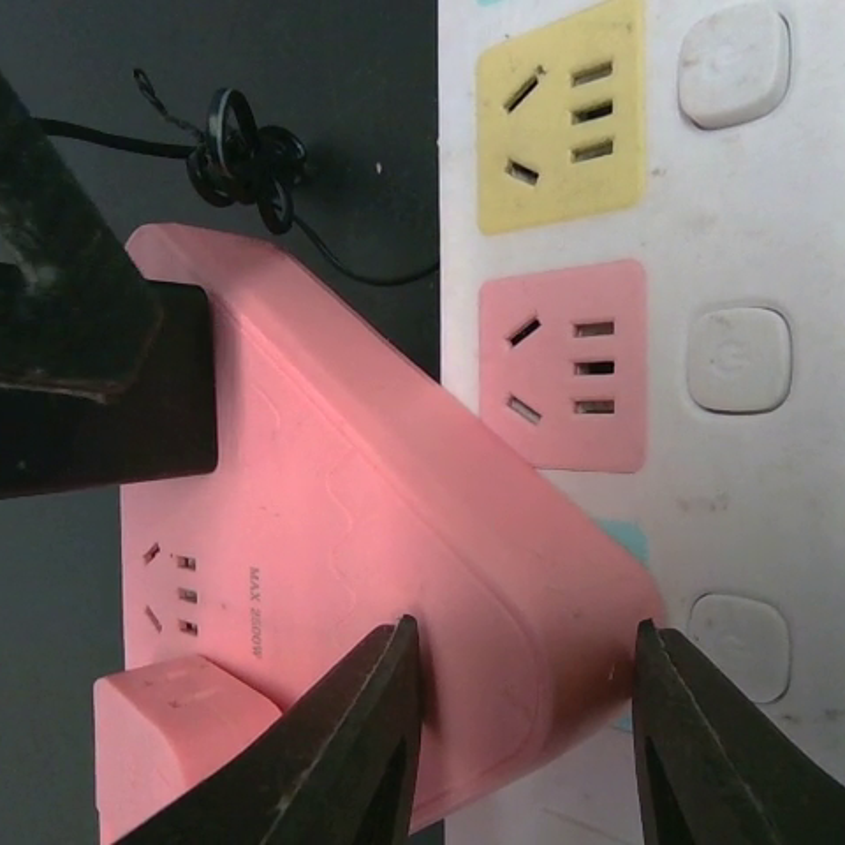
- To avoid the pink adapter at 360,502, does the gripper go right or left? Answer in JSON.
- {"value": "right"}
- Camera directions only: what left/right, up/down and forward/back move takes the pink adapter at 360,502 to the socket at 560,88? [centimeters] Roughly is fine. Count right and up and forward as positive. Answer in JSON.
- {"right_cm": 3, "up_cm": 7, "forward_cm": 1}
